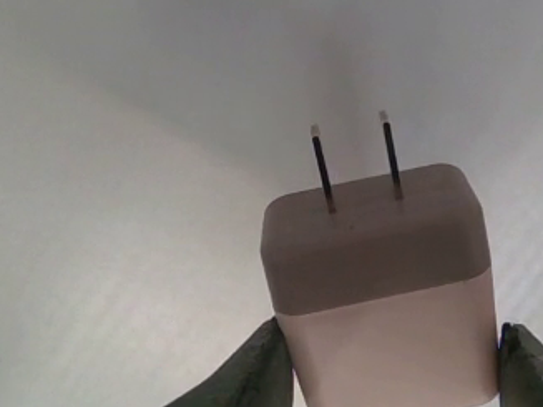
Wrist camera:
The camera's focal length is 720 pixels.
Q: checking depth order, point x=223, y=333 or point x=12, y=88 nearer the camera?
A: Point x=12, y=88.
Q: Give me the depth of point x=259, y=361. Give it in m.
A: 0.117 m.
Q: Which one is farther, camera-wise: point x=439, y=288 or point x=480, y=102?
A: Point x=480, y=102.
